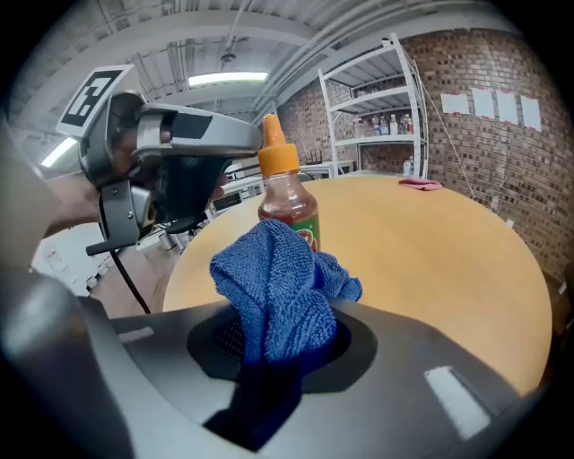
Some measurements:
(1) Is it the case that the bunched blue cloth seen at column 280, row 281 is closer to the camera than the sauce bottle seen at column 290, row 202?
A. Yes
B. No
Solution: A
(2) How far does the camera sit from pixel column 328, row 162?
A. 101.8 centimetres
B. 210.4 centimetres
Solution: B
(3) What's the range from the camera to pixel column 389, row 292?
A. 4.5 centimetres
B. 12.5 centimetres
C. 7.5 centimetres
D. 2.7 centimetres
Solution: B
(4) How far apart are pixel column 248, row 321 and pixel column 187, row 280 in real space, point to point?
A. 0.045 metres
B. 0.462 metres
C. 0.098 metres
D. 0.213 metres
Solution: D
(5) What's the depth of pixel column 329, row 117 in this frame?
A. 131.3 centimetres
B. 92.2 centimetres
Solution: A
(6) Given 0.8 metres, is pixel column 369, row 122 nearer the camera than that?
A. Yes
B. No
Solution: B
